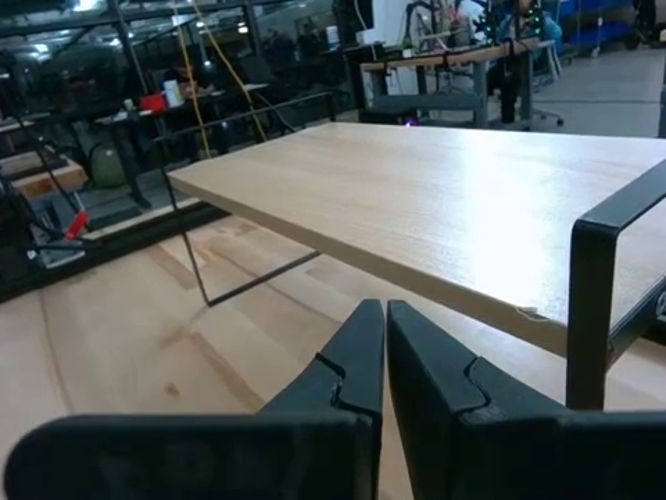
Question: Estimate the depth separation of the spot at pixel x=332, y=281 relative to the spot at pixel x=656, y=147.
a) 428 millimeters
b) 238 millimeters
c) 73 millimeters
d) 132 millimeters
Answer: b

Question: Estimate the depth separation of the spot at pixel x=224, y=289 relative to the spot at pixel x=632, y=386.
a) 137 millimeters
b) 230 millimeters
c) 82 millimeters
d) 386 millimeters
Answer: b

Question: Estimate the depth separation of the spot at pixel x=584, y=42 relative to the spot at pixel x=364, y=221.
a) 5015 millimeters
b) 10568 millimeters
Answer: a

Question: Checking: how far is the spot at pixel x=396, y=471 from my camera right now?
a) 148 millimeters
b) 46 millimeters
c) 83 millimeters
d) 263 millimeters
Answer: d

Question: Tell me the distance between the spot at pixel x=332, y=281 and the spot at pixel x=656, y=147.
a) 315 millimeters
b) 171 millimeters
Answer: a

